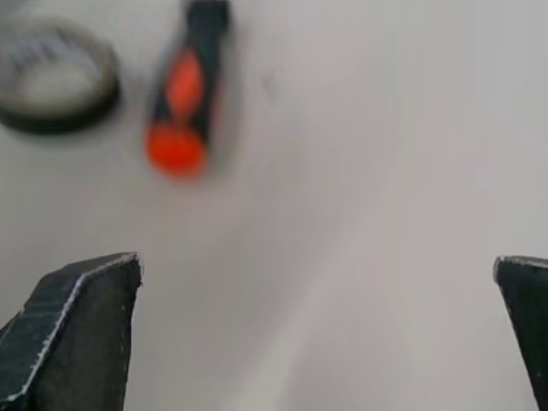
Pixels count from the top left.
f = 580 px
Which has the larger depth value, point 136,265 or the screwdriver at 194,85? That's the screwdriver at 194,85.
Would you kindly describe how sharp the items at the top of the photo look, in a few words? Blurry and out of focus.
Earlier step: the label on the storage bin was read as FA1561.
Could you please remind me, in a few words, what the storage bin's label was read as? FA1561
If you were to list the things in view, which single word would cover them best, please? Tools
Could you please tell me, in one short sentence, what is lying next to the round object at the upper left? A black-and-orange handled item is lying to the right of the round object.
